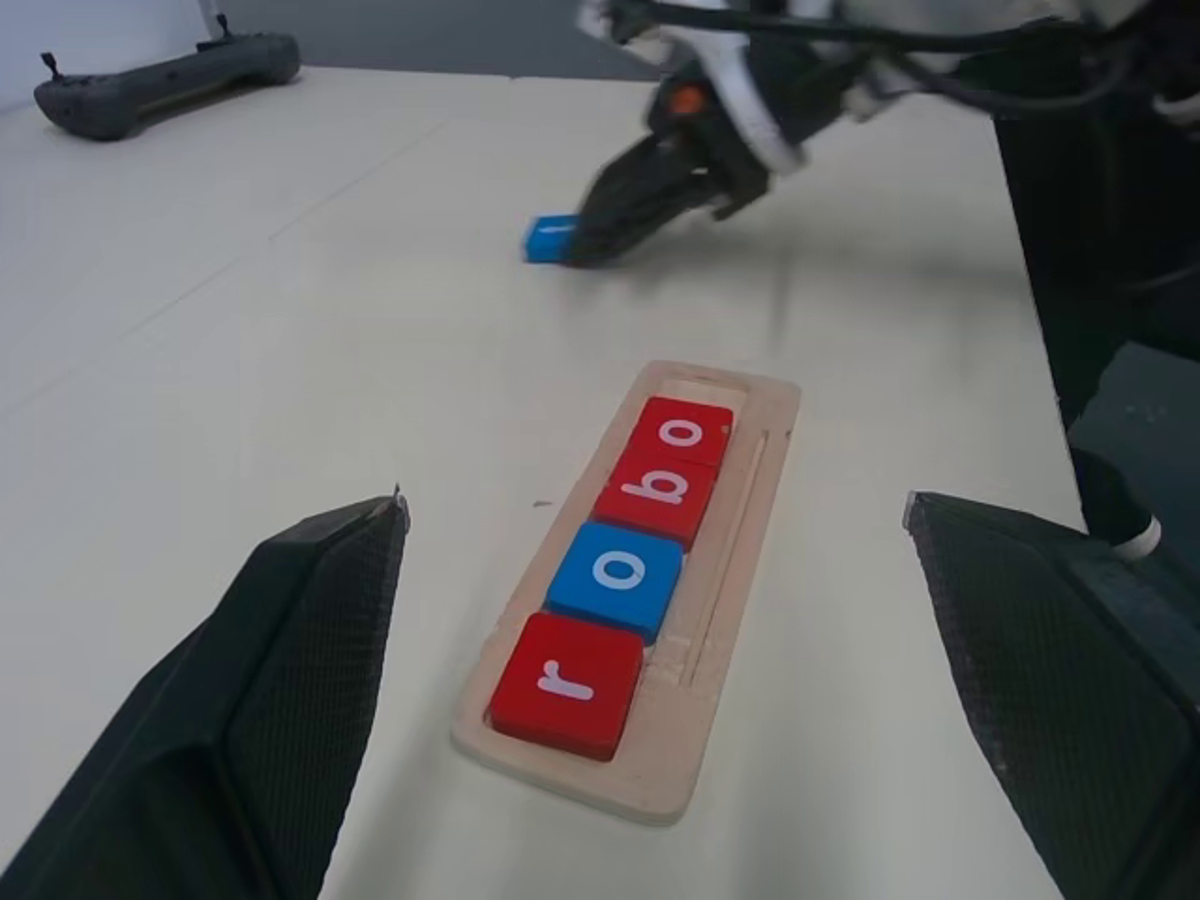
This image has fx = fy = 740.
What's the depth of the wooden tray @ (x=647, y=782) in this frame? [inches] Around 6.2 in.
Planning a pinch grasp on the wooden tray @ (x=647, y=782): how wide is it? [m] Around 0.059 m.
